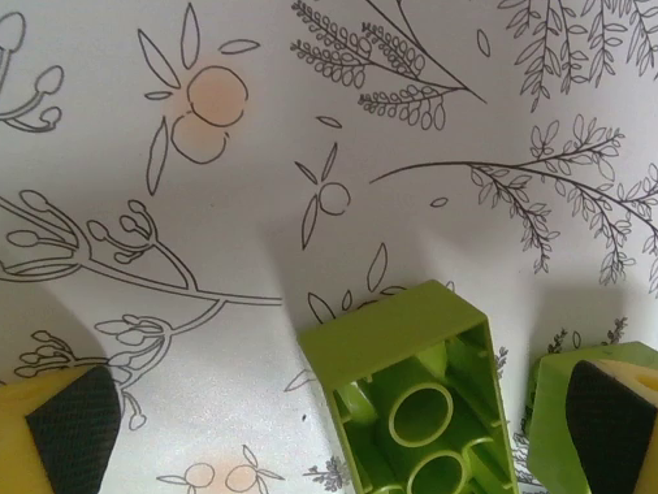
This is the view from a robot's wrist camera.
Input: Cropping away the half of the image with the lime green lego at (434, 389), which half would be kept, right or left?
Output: left
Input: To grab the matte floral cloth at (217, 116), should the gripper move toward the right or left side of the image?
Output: left
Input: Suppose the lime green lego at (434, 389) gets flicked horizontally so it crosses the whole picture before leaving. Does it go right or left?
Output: left
